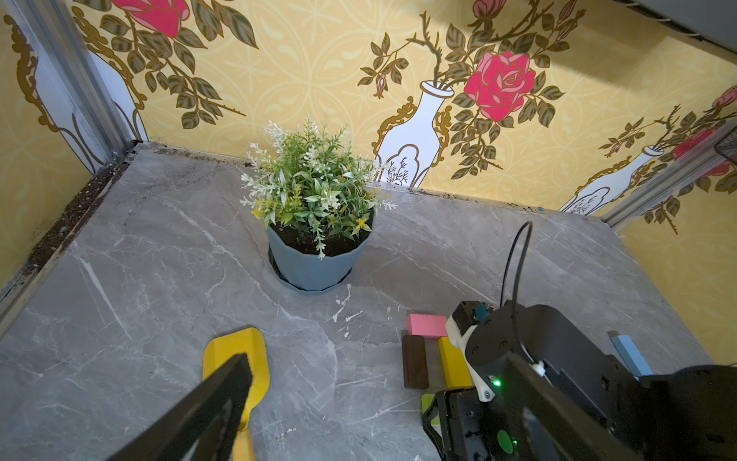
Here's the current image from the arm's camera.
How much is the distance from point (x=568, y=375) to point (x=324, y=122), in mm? 462
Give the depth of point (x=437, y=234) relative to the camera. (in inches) 20.4
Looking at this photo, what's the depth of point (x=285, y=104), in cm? 44.7
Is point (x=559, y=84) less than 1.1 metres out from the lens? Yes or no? yes
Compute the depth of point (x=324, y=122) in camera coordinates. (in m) 0.478
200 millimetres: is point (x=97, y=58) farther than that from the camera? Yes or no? yes
